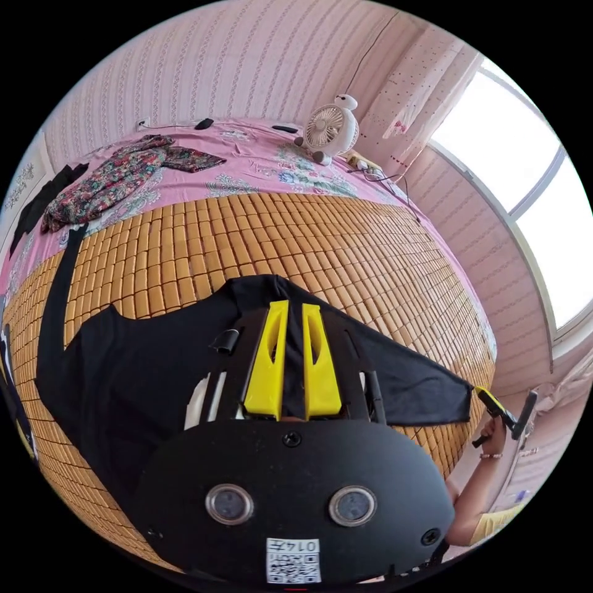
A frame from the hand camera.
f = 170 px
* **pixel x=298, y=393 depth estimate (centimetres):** 21.3
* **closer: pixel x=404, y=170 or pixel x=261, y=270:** pixel x=261, y=270
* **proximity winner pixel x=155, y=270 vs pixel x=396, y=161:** pixel x=155, y=270
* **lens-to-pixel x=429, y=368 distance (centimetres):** 31.2
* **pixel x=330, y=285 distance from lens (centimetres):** 32.5
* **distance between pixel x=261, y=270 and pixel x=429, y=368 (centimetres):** 41.4
